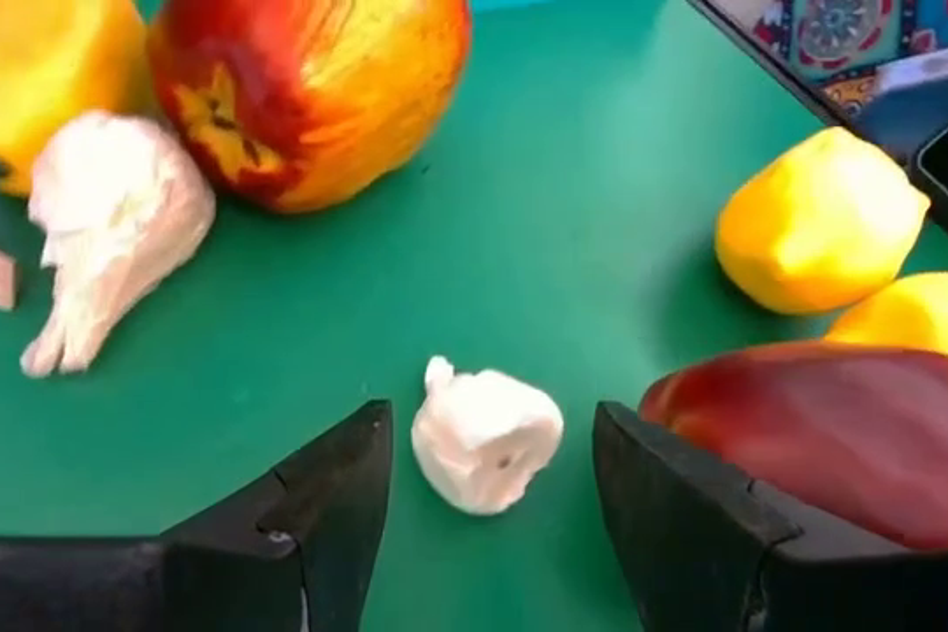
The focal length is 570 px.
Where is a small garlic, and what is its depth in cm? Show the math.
Location: (483, 438)
Endpoints: (467, 513), (501, 373)
Apparent size = √((501 - 467)² + (513 - 373)²) = 144 px
True size ≈ 3.2 cm
Distance from the camera = focal length · true size / apparent size = 570 · 3.2 / 144 = 12.7 cm
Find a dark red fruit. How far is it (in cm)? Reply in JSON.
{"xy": [845, 430], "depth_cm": 9.8}
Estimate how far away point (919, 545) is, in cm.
8.7
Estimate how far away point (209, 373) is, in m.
0.140
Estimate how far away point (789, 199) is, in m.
0.158
